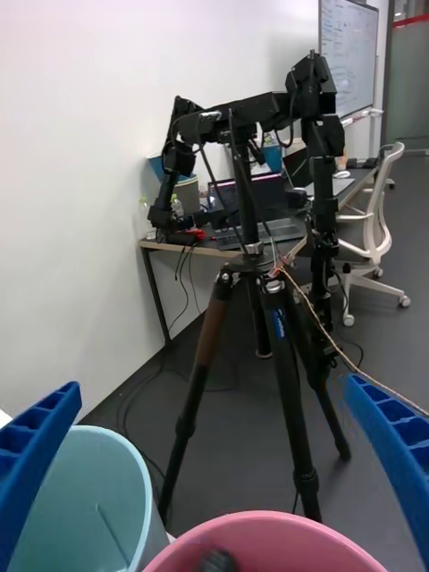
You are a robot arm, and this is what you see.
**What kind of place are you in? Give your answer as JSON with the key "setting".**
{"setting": "office or lab room"}

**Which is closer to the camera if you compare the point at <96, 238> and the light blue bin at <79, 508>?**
the light blue bin at <79, 508>

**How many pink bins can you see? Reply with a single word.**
One

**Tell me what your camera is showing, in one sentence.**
A black jointed robotic rig stands on a dark tripod in front of a desk with laptops, with a light blue bin and a pink bin in the foreground between two blue gripper fingers.

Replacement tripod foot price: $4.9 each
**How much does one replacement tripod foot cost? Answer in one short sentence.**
One replacement tripod foot costs $4.9.

